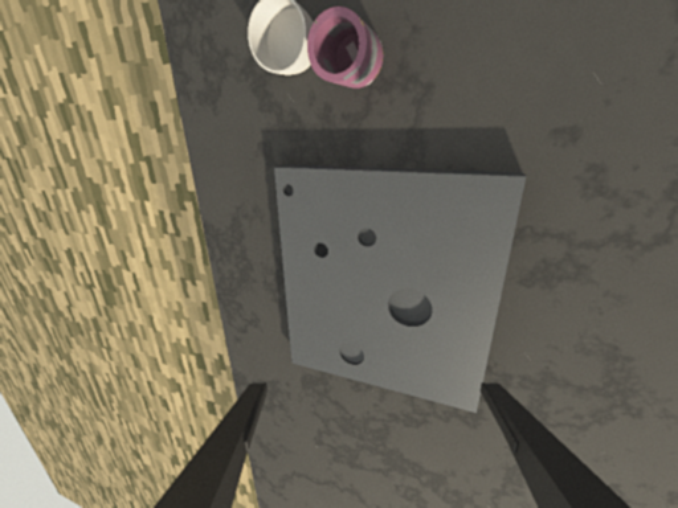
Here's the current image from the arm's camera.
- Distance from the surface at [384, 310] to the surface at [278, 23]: 20.7 cm
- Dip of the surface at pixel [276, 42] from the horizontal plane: 0 deg
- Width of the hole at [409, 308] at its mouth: 3.2 cm
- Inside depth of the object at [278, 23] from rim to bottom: 1.8 cm
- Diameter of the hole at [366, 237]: 1.4 cm
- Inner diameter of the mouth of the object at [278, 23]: 3.7 cm
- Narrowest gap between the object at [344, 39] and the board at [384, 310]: 4.9 cm
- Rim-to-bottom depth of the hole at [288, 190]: 0.5 cm
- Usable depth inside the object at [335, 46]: 3.3 cm
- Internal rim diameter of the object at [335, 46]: 2.5 cm
